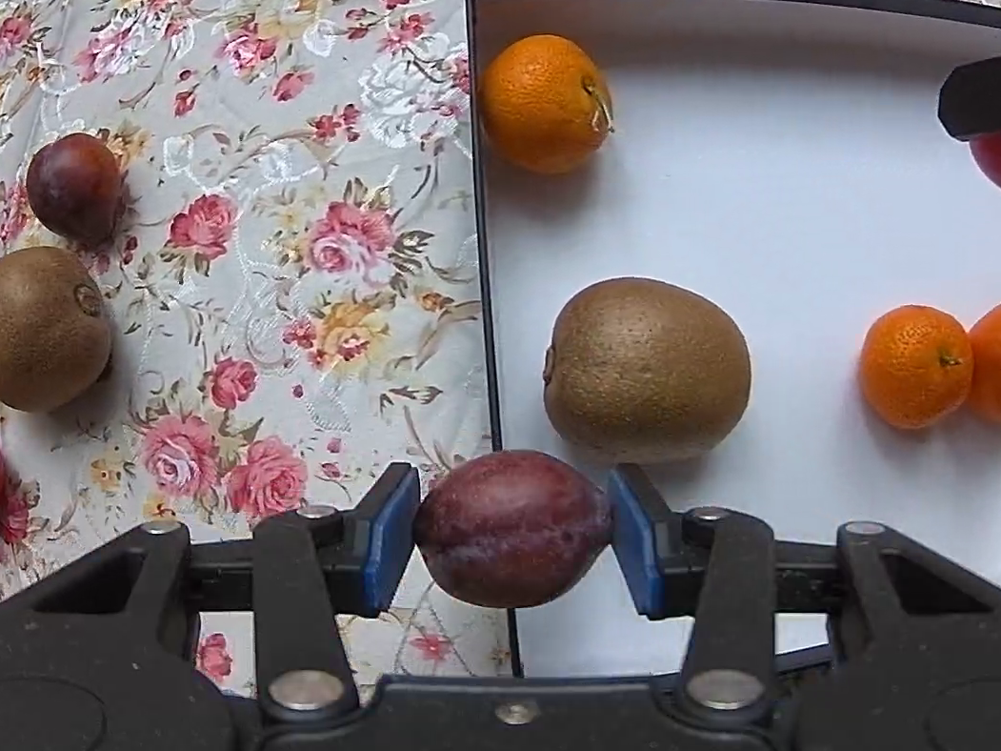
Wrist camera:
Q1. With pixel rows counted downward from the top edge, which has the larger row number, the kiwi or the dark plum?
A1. The dark plum

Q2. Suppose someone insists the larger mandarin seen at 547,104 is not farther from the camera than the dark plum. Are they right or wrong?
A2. Wrong

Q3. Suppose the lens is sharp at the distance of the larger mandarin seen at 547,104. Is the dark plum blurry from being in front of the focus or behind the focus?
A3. In front of the focus

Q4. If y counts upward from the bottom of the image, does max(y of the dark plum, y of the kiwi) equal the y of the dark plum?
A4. No

